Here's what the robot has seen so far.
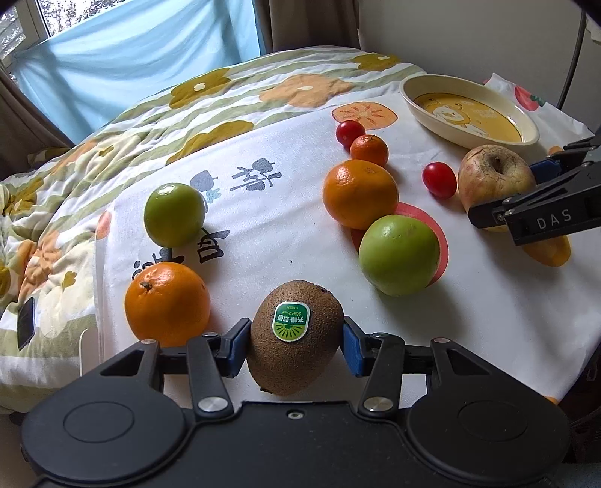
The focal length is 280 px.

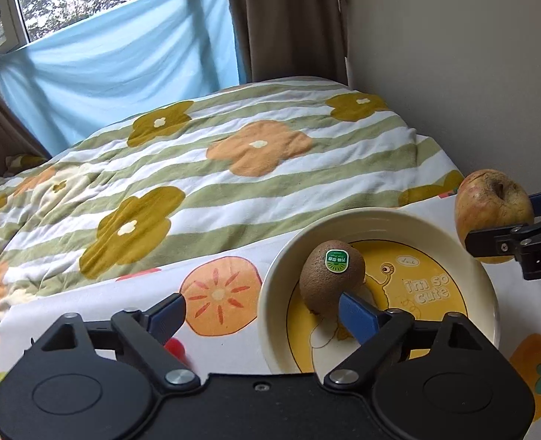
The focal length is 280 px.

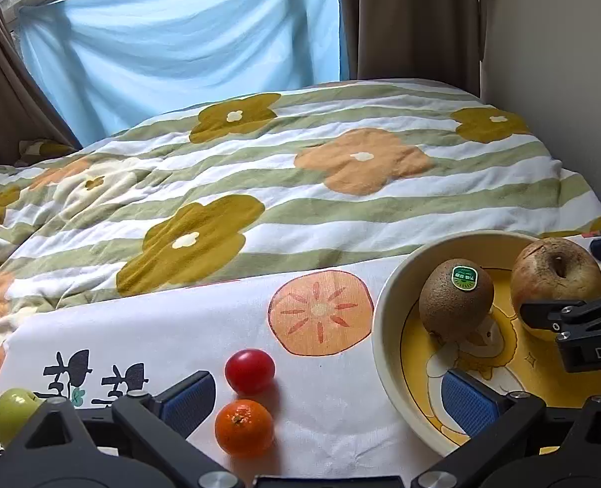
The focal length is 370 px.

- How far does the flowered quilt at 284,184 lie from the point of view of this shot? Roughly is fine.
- About 748 mm
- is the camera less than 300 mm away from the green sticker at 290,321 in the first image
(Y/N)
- Y
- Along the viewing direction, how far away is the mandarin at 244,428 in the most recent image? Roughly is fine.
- About 193 mm
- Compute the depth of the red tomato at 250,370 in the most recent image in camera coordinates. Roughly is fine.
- About 228 mm
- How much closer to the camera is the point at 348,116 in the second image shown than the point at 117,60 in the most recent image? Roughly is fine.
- 422 mm
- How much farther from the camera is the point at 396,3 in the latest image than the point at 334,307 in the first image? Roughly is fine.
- 954 mm
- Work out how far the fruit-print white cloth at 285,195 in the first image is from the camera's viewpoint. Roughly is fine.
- About 251 mm
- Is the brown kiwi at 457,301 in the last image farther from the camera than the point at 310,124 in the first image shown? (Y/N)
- N
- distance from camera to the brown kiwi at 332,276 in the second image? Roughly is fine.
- About 200 mm
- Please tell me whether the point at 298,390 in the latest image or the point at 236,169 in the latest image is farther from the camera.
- The point at 236,169 in the latest image
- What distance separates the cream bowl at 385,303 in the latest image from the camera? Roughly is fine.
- About 237 mm
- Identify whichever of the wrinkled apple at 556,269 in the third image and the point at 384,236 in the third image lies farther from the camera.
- The point at 384,236 in the third image
